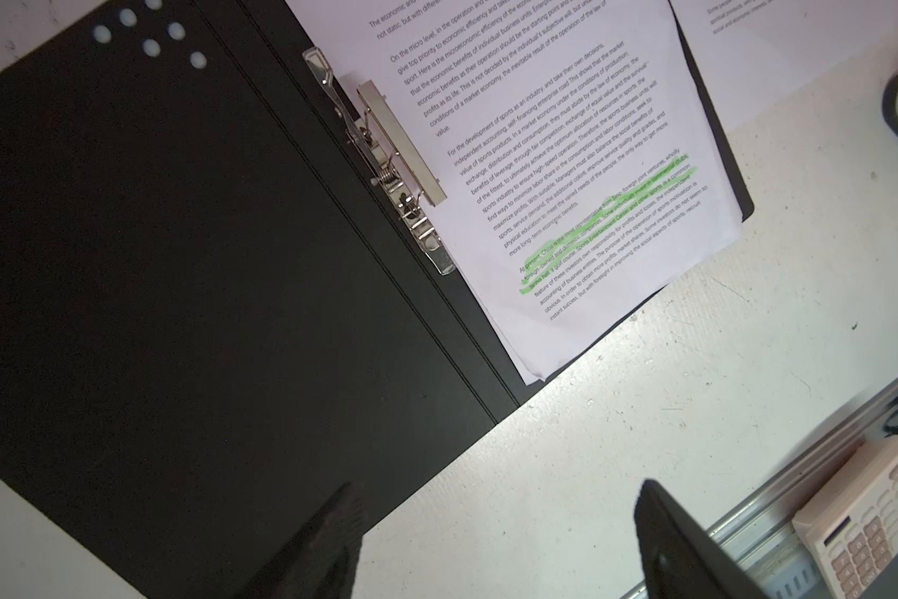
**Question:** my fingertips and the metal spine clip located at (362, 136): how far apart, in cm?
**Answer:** 19.9

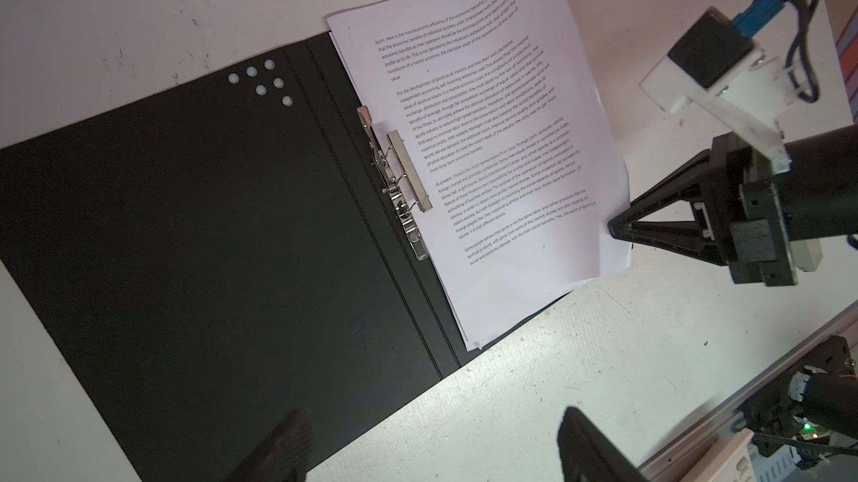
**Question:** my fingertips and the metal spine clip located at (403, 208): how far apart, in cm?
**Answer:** 21.6

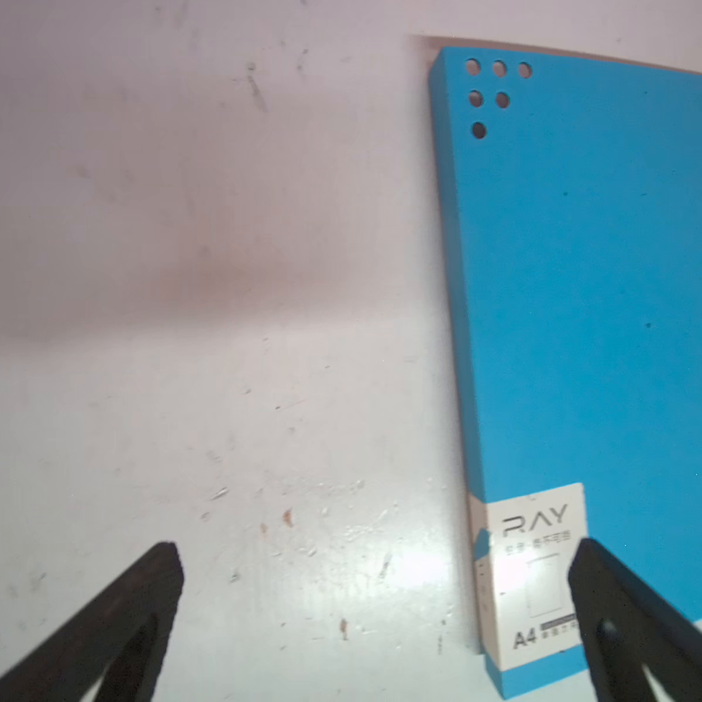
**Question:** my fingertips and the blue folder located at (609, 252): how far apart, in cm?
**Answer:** 20.7

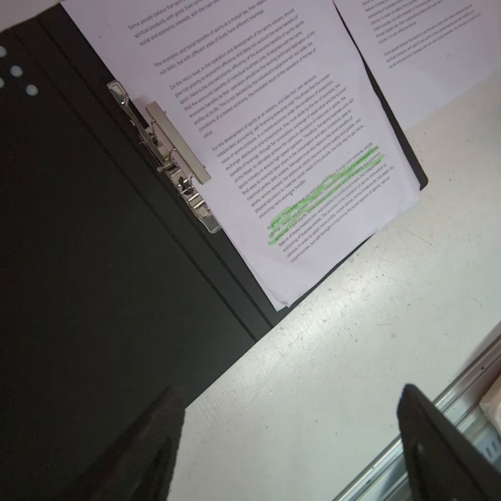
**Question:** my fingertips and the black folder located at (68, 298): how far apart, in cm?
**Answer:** 22.3

